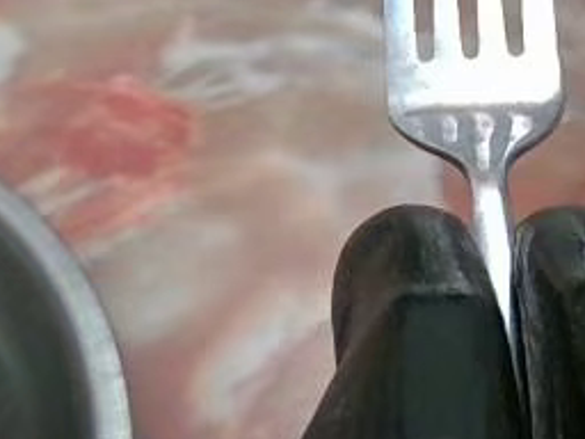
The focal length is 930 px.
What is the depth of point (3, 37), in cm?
26.3
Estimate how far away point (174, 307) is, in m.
0.20
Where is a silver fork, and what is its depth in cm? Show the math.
Position in the image: (481, 108)
Endpoints: (386, 77), (558, 68)
Size in pixels = √((558 − 386)² + (77 − 68)²) = 172 px
Real size ≈ 2.3 cm
Distance = focal length × real size / size in pixels = 930 × 2.3 / 172 = 12.4 cm
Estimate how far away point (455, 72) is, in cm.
12.5
